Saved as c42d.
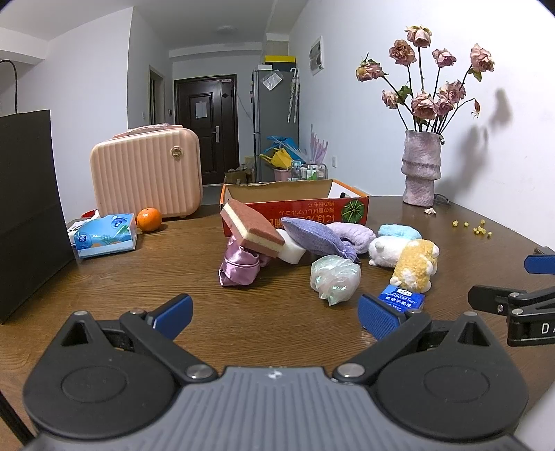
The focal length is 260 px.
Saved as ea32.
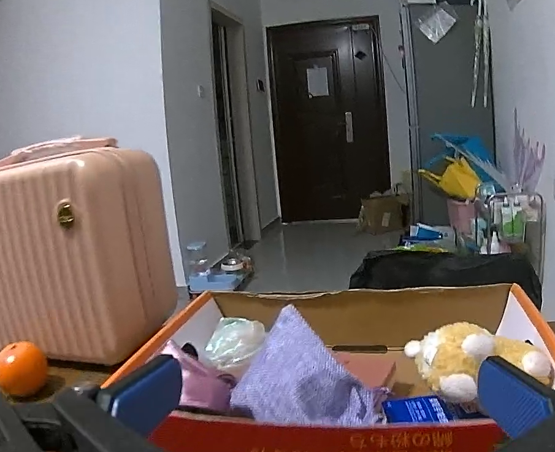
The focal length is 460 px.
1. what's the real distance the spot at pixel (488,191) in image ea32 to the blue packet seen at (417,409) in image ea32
About 198.5 cm.
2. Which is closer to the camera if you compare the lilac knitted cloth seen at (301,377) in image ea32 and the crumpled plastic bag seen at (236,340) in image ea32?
The lilac knitted cloth.
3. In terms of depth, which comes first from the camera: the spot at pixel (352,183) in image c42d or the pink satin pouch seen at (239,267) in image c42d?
The pink satin pouch seen at (239,267) in image c42d.
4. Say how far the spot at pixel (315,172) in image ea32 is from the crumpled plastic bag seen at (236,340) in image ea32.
About 443.0 cm.
